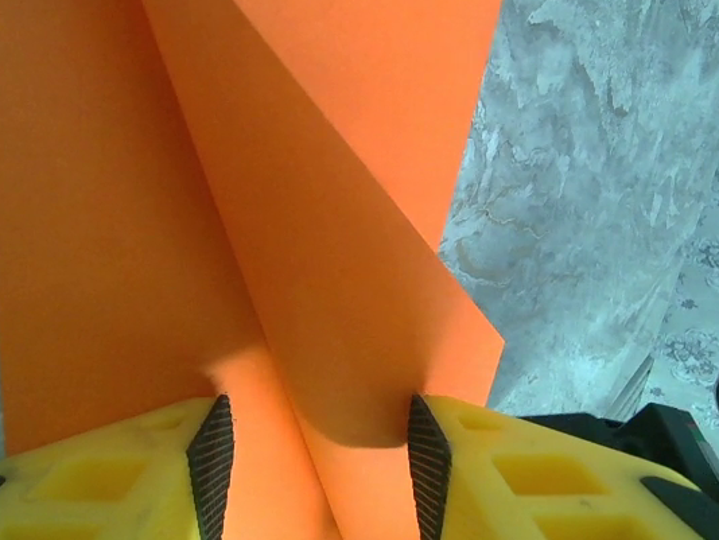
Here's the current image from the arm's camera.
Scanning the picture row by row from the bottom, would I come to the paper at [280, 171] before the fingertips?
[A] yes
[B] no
[B] no
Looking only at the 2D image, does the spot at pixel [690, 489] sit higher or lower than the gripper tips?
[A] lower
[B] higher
[A] lower
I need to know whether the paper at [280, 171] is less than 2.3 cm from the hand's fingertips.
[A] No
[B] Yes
[A] No
